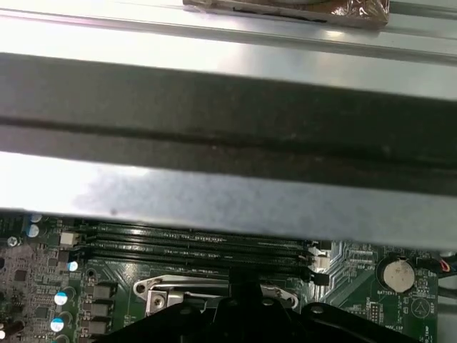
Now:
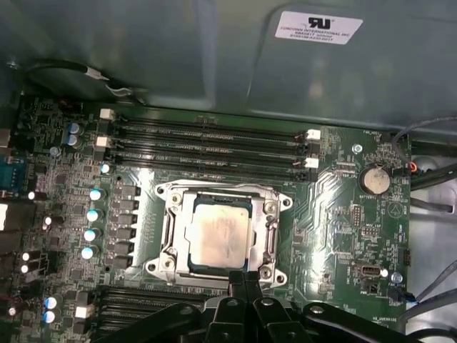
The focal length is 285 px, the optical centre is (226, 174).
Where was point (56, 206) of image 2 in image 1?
[14, 309]
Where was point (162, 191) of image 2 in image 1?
[142, 288]
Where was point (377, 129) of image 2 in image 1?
hidden
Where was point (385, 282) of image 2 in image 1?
out of view
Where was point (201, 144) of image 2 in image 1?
[188, 233]
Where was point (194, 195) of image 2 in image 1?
[181, 297]
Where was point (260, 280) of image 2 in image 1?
out of view
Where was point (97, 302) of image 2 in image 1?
out of view
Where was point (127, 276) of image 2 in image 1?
out of view
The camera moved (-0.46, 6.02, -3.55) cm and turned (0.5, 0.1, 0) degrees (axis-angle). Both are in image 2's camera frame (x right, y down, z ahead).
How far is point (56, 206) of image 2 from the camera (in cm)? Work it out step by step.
In image 1: (14, 309)
Lens distortion: small
With the camera's turn undone = (14, 309) rotated by (-0.5, -0.1, 0) degrees = (12, 312)
Shift in y = 312 - 206 = 106 px
Pixels from centre = 312 - 174 = 138 px
Depth = (focal length * move down - pixels from centre * move ahead) / shift = (285 * 6.02 - 138 * (-3.55)) / 106 = (1715.7 - (-489.9)) / 106 = 2205.6 / 106 = 20.8 cm
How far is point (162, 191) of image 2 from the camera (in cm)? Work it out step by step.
In image 1: (142, 288)
Lens distortion: small
With the camera's turn undone = (142, 288) rotated by (-0.5, -0.1, 0) degrees = (141, 291)
Shift in y = 291 - 191 = 100 px
Pixels from centre = 291 - 174 = 117 px
Depth = (focal length * move down - pixels from centre * move ahead) / shift = (285 * 6.02 - 117 * (-3.55)) / 100 = (1715.7 - (-415.35)) / 100 = 2131.05 / 100 = 21.3 cm
